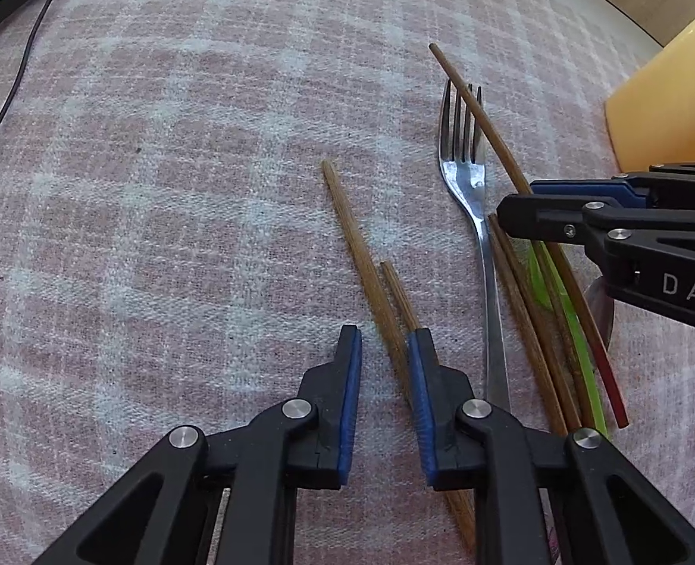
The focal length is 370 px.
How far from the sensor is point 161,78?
0.129 meters

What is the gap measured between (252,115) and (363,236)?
6.8 centimetres

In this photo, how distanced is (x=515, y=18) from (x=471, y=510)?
0.309 metres

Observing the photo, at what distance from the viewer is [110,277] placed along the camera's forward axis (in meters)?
0.112

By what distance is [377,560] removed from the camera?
0.115 m

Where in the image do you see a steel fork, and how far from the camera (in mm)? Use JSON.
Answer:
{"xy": [465, 179], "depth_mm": 154}

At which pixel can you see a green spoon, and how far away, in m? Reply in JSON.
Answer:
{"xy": [579, 323], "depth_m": 0.147}

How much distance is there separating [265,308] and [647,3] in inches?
24.34

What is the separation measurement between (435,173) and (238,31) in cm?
11.9

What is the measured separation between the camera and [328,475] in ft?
0.220

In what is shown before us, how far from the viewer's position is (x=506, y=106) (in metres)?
0.173

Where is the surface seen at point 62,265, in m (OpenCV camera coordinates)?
(-0.108, -0.003, 0.108)

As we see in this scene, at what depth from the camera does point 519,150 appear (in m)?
0.168

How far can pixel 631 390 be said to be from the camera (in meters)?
0.161

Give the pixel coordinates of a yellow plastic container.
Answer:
[682,106]

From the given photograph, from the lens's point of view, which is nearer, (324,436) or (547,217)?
(324,436)

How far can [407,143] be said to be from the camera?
151 mm

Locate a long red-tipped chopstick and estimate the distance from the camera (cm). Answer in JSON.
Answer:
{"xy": [498, 147], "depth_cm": 14.7}

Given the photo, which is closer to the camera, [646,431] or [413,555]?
[413,555]

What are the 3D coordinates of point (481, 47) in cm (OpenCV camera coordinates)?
(8.0, -14.2, 18.0)

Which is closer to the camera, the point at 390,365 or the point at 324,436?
the point at 324,436
